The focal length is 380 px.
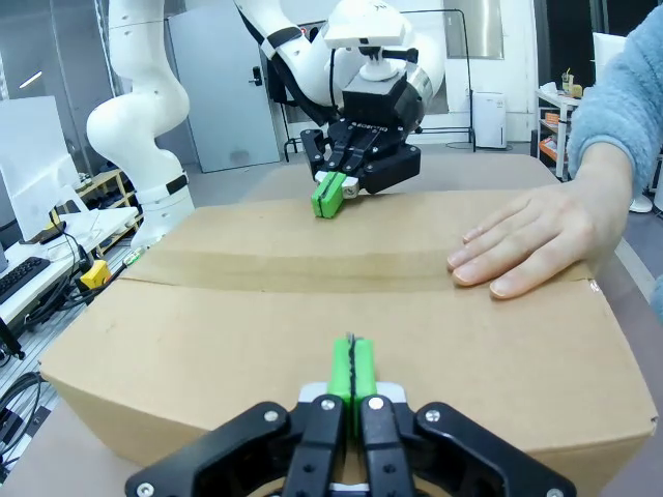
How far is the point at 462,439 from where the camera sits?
87 millimetres

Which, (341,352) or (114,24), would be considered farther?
(114,24)

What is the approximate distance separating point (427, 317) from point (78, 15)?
3.812 metres

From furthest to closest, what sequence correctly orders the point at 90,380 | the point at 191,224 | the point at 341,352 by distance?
the point at 191,224
the point at 90,380
the point at 341,352

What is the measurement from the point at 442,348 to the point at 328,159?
22.1 centimetres

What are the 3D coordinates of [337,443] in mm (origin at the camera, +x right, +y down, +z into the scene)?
(2, 50, 91)

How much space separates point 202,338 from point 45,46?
3377 mm

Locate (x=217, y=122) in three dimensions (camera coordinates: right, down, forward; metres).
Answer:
(-1.270, -1.498, 3.789)

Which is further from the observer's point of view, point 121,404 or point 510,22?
point 510,22

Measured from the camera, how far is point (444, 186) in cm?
59.5

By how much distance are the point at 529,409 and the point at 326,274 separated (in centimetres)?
14.8

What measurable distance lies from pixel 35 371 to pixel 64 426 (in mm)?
434

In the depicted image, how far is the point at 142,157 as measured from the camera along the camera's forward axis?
24.27 inches

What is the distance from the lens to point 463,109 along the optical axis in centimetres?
351.4

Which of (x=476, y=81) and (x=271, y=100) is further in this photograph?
(x=271, y=100)

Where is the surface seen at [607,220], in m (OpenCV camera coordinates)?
(0.185, -0.025, 0.199)

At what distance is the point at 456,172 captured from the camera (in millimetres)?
653

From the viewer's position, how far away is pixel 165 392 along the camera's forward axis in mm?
154

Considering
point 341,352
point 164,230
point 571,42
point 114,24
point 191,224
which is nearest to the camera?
point 341,352

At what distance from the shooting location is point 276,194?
0.685 m

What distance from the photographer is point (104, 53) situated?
263.8 centimetres

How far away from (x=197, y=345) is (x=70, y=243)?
0.967 metres

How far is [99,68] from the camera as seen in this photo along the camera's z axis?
8.628ft
